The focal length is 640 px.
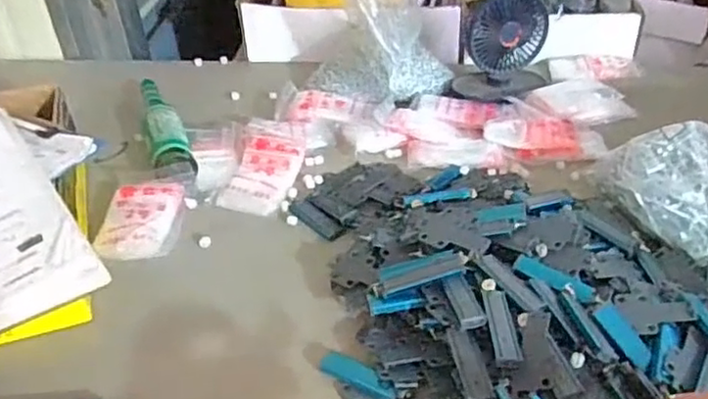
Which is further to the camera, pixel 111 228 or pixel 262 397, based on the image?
pixel 111 228

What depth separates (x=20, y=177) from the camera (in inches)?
23.84

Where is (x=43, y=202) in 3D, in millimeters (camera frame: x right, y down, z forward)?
(-256, 3, 575)

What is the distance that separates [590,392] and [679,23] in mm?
909

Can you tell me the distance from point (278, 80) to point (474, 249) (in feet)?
1.67

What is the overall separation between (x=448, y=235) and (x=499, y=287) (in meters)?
0.09

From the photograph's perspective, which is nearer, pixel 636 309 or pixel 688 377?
pixel 688 377

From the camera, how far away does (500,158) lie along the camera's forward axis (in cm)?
80.1

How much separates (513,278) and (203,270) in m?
0.32

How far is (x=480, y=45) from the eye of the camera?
0.90 metres

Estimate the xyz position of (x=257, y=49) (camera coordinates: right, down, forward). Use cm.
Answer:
(-15.1, -24.0, 107.1)

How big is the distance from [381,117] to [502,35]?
0.22 m

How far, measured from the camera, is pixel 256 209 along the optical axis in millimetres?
755

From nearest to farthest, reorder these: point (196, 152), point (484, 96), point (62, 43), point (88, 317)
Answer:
point (88, 317) < point (196, 152) < point (484, 96) < point (62, 43)

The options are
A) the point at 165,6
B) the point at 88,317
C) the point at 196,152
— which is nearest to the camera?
the point at 88,317

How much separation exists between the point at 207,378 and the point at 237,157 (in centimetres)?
32.1

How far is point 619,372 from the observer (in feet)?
1.60

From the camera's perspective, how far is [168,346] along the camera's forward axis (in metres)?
0.61

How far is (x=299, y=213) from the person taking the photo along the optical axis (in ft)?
2.44

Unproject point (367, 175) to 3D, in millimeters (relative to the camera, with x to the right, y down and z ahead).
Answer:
(19, -28, 792)

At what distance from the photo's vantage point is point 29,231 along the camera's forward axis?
0.54 m

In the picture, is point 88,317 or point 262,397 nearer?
point 262,397

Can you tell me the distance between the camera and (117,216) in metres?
0.72
